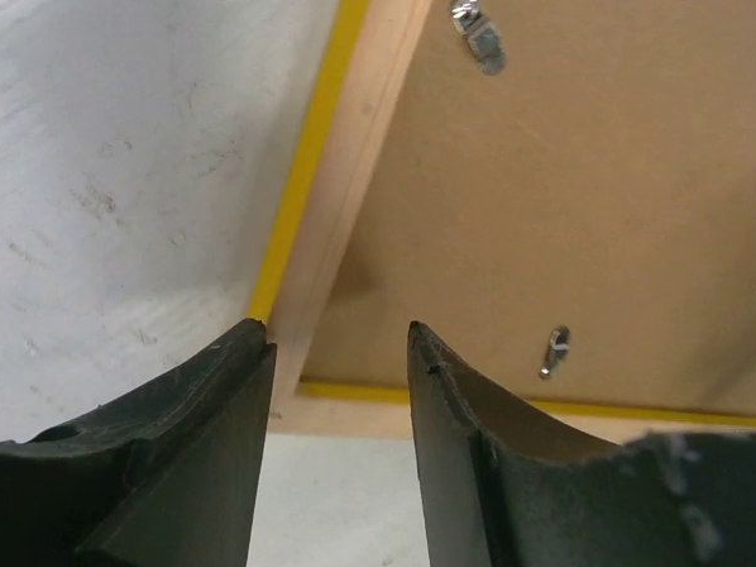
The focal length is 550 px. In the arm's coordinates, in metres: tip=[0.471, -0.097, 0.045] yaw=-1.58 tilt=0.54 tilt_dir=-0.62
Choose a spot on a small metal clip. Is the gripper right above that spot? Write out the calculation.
Small metal clip: at (474, 25)
Where the gripper would land: (322, 307)
Error right in the image ≈ 0.045 m
Error up in the image ≈ 0.075 m
Image right, in the arm's axes = (cos(yaw), sin(yaw)) = (cos(-1.58), sin(-1.58)) = (-0.009, -1.000)
Image up, in the arm's axes = (-sin(yaw), cos(yaw)) = (1.000, -0.009)
Move = error right · image right + error up · image up = 0.045 · (-0.009, -1.000) + 0.075 · (1.000, -0.009) = (0.075, -0.046) m
Target = tip + move = (0.471, -0.097) + (0.075, -0.046) = (0.546, -0.143) m
Length of the move = √(0.075² + (-0.046)²) = 0.088 m
Lined up (within 0.02 m)? 0.088 ≥ 0.02, so no
